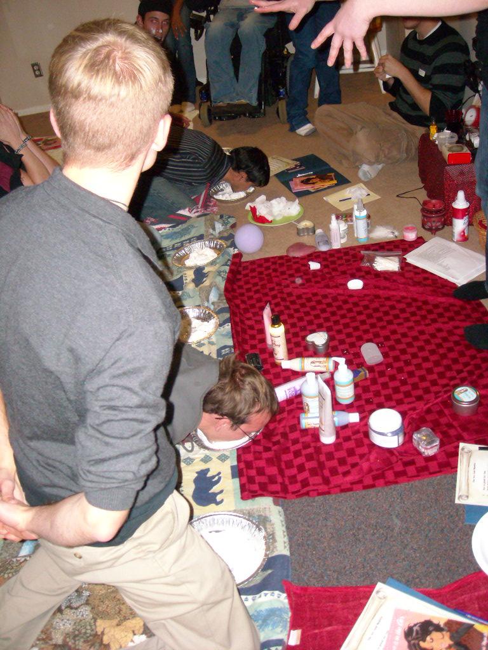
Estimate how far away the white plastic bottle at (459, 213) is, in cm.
240.6
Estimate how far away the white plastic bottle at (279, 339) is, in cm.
196.6
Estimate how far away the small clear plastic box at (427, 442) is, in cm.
166.4
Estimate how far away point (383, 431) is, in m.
1.68
